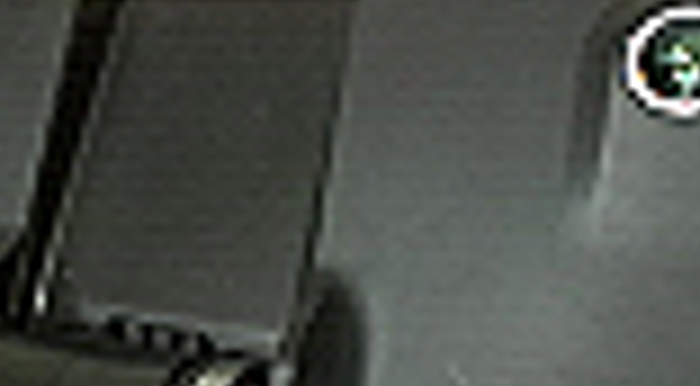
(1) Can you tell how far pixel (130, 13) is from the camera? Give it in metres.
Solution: 0.570
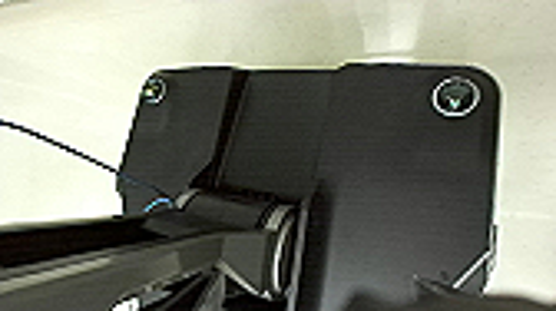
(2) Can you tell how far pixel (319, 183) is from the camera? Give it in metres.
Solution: 0.437
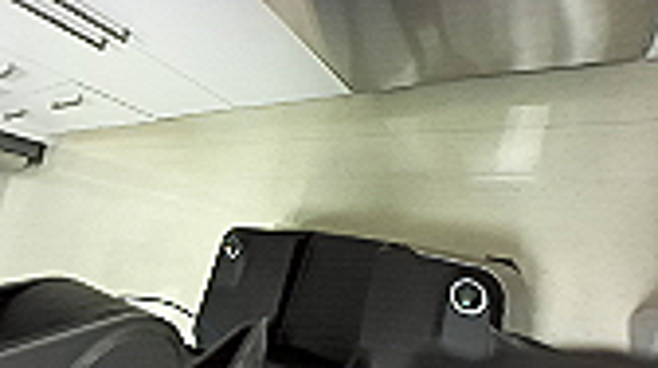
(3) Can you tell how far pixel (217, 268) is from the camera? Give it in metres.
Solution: 0.871
